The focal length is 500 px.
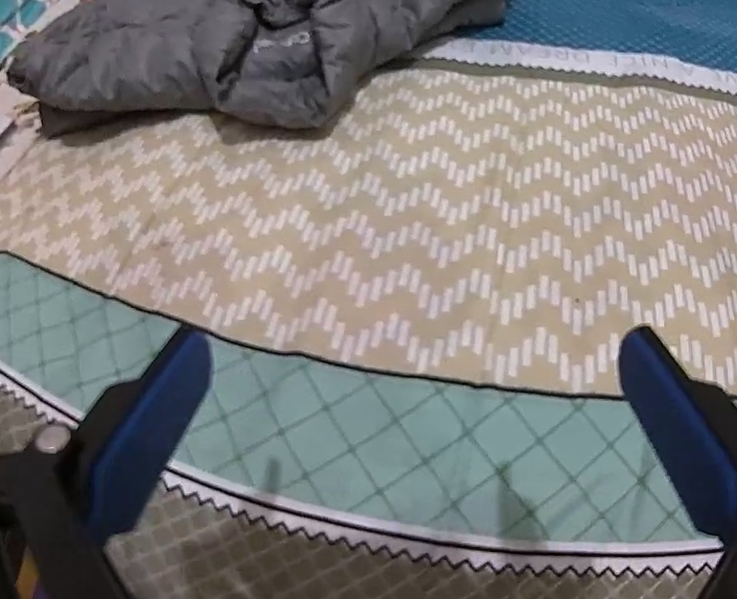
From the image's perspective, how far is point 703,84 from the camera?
34.4 cm

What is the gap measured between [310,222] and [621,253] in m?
0.196

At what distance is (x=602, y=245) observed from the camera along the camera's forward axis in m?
0.278

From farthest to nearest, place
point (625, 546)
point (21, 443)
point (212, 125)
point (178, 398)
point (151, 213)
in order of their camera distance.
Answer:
point (212, 125)
point (151, 213)
point (21, 443)
point (625, 546)
point (178, 398)

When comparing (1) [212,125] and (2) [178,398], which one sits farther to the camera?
(1) [212,125]

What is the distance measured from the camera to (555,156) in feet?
1.060

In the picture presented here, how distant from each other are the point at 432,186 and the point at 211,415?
20.1cm

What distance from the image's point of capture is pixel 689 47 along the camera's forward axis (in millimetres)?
375

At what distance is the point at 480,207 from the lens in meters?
0.309

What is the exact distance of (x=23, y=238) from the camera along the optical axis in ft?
1.070

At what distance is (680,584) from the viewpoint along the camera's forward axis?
0.561ft

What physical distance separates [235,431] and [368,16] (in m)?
0.321

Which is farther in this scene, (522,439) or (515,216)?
(515,216)

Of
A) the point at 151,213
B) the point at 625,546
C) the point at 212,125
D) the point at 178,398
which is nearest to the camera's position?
the point at 178,398

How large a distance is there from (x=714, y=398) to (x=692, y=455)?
13 mm

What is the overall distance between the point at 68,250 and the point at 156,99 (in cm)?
14.1

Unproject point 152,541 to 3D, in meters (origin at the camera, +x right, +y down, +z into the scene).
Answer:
(-0.110, 0.128, 0.216)

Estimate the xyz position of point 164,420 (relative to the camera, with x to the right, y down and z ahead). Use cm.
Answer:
(-4.2, 2.6, 9.5)

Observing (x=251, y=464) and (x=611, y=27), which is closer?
(x=251, y=464)

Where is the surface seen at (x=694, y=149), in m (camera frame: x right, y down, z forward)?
(0.244, -0.103, 0.302)

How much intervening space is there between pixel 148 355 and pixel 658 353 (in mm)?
260

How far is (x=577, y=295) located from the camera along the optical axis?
263 millimetres

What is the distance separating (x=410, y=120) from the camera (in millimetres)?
356
